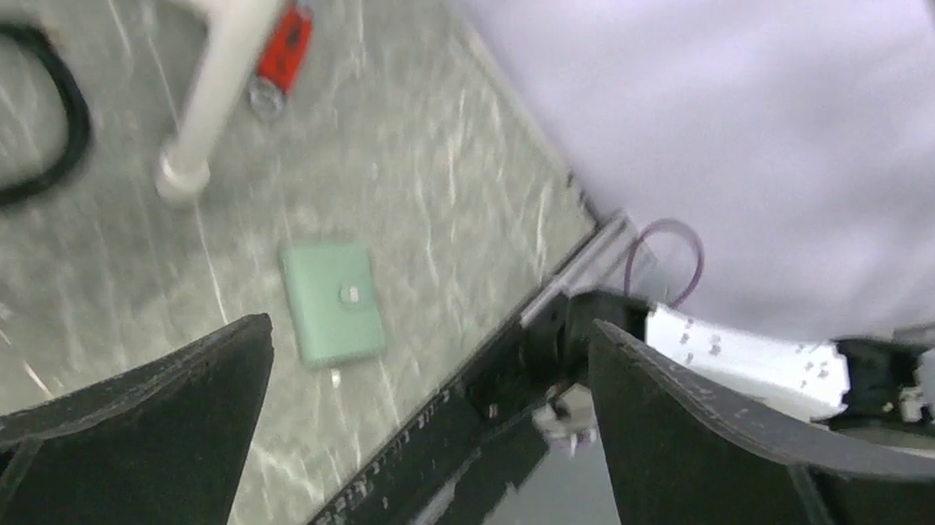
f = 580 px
Lining my fingers up with the card holder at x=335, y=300 takes a sideways move of 10.3 cm to the left.
The forward distance from the fingertips along the approach axis to the card holder is 22.4 cm.
